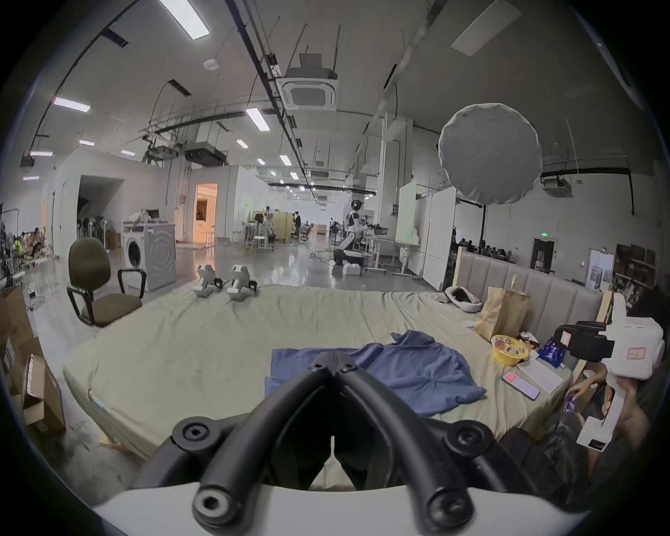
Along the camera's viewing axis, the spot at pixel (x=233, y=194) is 6.204 m out.
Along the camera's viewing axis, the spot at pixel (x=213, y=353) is 0.512 m out.
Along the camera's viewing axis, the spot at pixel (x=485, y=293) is 1.038 m out.
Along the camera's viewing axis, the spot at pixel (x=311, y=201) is 7.195 m out.
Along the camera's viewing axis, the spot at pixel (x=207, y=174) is 5.883 m out.
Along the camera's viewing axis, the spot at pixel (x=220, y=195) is 6.141 m out.
